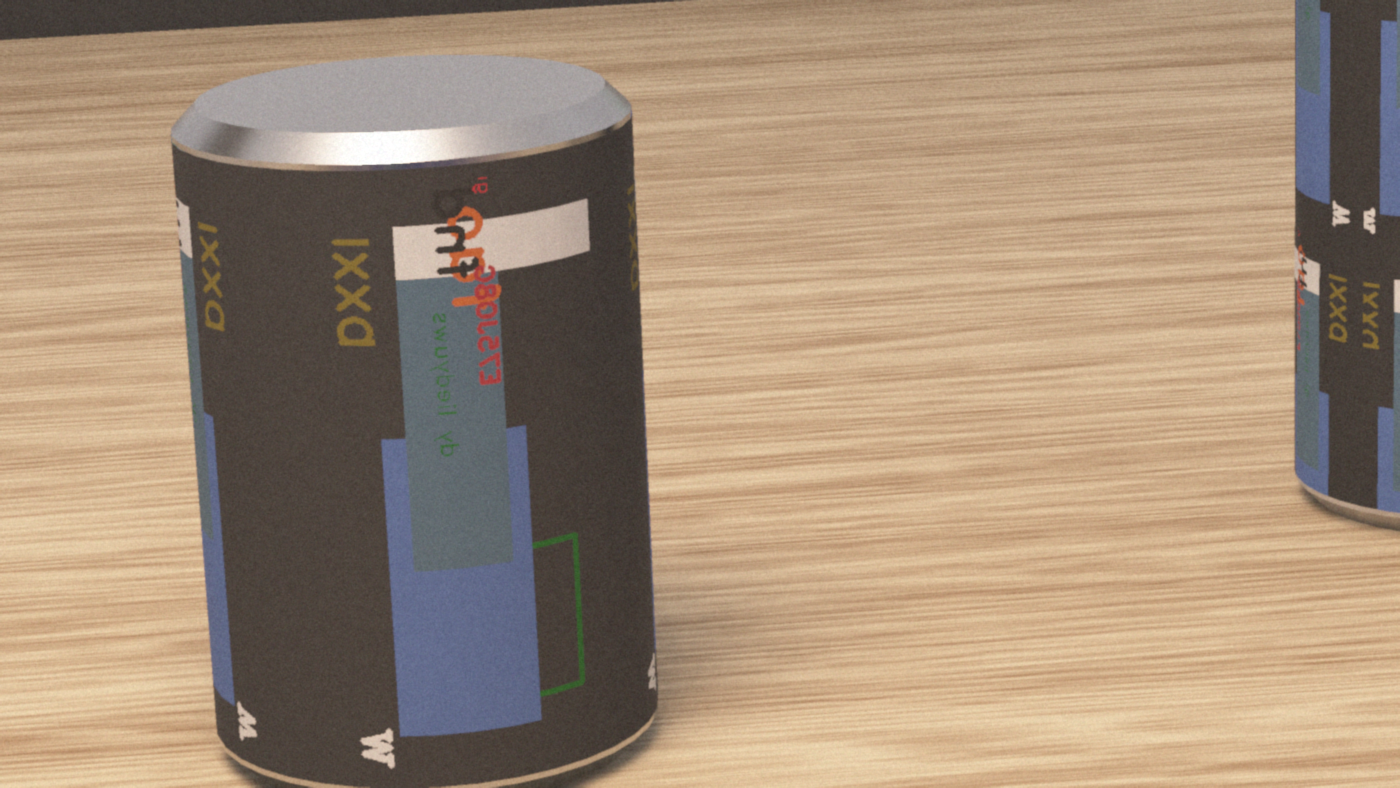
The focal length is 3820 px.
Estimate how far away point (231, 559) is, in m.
0.611
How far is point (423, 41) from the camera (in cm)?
130.1
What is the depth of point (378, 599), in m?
0.597
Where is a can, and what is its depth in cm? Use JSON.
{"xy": [419, 420], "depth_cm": 59.0}
